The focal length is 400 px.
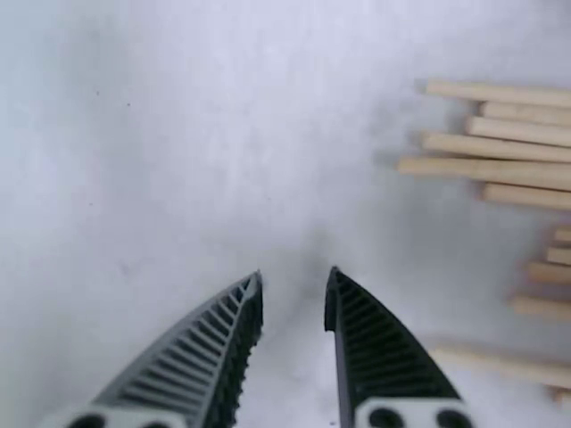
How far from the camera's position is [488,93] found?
132mm

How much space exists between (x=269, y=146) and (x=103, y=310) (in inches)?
3.94

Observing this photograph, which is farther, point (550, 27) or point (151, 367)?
point (550, 27)

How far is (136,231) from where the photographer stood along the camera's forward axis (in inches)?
6.68

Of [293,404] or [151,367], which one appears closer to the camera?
[151,367]

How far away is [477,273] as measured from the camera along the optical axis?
140mm

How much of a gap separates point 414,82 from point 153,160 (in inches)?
4.18

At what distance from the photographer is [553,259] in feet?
0.431

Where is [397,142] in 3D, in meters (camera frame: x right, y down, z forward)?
(0.040, -0.027, 0.146)

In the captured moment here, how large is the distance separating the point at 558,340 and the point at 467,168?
65 mm

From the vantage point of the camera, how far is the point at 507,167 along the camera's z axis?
131 millimetres

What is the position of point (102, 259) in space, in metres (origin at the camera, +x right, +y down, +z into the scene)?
(-0.079, 0.018, 0.173)

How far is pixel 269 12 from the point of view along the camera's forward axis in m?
0.156

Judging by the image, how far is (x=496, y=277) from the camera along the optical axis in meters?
0.139

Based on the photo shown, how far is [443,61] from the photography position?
0.142 m

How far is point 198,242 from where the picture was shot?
163 mm

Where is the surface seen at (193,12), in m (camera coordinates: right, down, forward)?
(-0.037, -0.081, 0.162)

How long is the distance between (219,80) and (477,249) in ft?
0.378

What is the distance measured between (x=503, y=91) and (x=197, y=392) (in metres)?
0.127

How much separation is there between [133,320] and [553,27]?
19.0cm
